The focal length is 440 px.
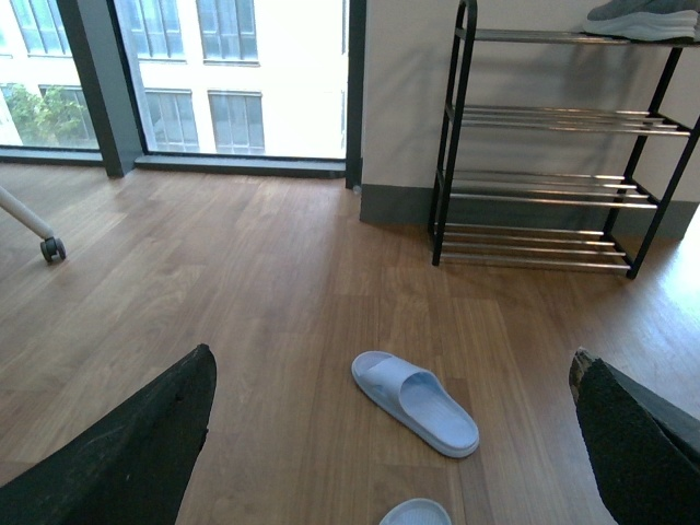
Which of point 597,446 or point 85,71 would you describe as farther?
point 85,71

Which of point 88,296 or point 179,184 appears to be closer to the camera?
point 88,296

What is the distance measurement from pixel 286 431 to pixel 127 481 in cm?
65.0

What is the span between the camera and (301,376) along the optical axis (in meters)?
0.762

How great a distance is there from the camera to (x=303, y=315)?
35.53 inches

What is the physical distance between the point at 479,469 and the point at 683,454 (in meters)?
0.630

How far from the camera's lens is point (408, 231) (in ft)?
4.078

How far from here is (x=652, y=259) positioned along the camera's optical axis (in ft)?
3.687

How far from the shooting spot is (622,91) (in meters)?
1.020

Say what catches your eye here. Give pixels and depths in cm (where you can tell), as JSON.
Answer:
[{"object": "caster wheel", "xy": [50, 249], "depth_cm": 106.8}, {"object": "black shoe rack", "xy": [547, 114]}]

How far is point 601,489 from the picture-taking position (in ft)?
0.240

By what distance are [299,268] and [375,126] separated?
1.385 feet

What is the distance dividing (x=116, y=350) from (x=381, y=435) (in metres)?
0.509

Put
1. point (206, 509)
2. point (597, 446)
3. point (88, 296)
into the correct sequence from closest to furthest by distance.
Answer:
point (597, 446), point (206, 509), point (88, 296)

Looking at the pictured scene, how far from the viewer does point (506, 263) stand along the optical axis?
109.2 centimetres

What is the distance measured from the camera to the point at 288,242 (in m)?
1.176

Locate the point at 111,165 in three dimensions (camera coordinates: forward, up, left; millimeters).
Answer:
(1604, 382, 883)

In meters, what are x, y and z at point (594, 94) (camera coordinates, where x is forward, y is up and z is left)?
(1.030, 0.415, -0.582)
